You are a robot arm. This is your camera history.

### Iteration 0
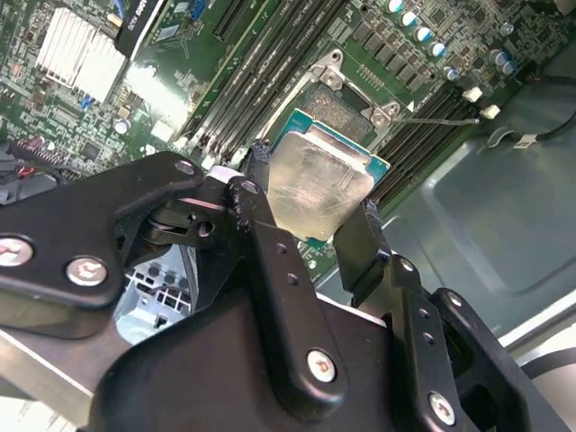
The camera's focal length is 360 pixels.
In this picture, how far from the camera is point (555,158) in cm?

Somewhere near 21 cm.

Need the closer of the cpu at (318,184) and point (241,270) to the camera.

Point (241,270), it seems.

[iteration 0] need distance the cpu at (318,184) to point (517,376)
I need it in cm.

Approximately 9 cm.

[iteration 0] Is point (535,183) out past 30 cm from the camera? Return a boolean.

false


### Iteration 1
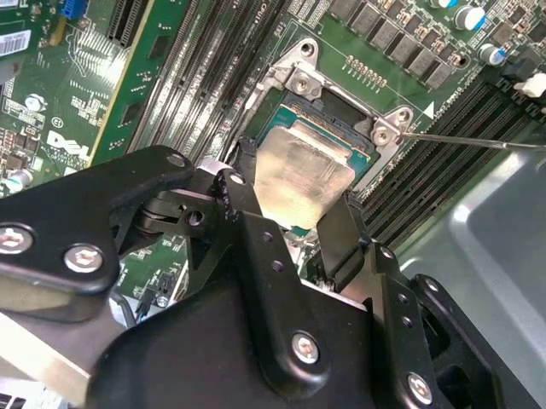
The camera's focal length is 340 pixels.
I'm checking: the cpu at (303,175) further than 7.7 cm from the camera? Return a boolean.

true

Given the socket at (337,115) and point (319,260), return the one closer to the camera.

I'd say the socket at (337,115).


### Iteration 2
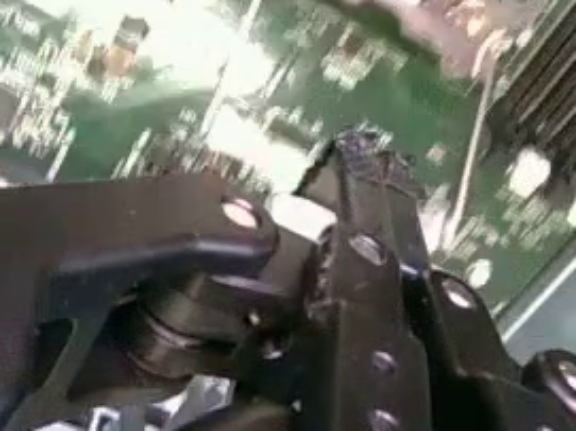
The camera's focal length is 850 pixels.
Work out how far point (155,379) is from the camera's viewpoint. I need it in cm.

Maybe 11 cm.

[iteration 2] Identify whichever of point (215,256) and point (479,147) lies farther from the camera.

It would be point (479,147).

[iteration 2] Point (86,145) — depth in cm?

Point (86,145) sits about 24 cm away.


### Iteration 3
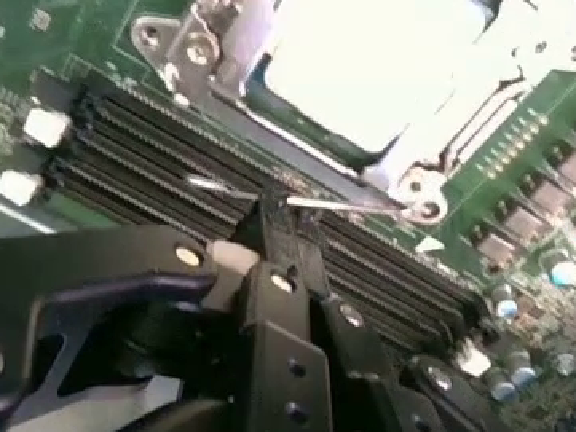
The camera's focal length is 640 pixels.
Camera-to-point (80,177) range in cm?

Maybe 18 cm.

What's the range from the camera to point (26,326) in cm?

About 7 cm from the camera.

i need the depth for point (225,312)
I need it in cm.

I'd say 11 cm.

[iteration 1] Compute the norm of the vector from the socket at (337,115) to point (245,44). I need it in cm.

Roughly 5 cm in a straight line.

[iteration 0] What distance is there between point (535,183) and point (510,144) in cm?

It's about 4 cm.


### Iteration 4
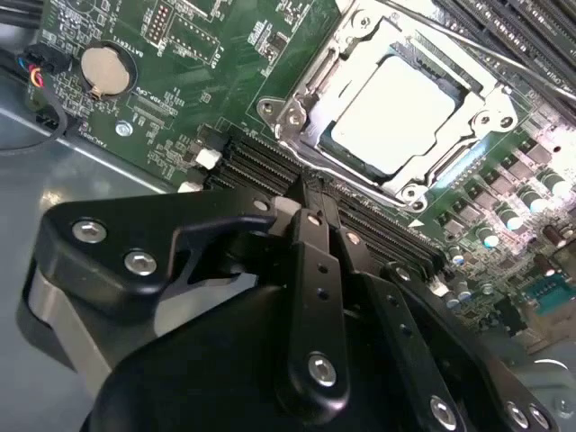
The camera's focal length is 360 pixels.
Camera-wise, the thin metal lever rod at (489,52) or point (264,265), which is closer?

Point (264,265) is in front.

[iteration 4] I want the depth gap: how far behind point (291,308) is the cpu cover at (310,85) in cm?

By about 7 cm.

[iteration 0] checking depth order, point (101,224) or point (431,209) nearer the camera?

Point (101,224) is closest.

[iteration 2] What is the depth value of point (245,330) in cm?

That's 11 cm.

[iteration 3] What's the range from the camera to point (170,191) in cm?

Roughly 18 cm from the viewpoint.

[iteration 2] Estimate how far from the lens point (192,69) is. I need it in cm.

Looks like 22 cm.

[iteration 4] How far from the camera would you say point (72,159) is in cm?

Maybe 16 cm.

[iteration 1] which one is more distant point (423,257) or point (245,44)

My answer is point (423,257).

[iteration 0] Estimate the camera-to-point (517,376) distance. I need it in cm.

The depth is 9 cm.

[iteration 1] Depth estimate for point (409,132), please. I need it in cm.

The camera is 16 cm from point (409,132).

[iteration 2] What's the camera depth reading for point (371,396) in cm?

Looks like 9 cm.

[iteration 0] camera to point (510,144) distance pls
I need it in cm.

Close to 24 cm.

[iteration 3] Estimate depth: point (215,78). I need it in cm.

It's roughly 16 cm from the lens.

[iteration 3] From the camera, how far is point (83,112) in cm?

Looks like 16 cm.

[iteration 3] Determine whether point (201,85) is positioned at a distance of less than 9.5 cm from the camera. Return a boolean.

false

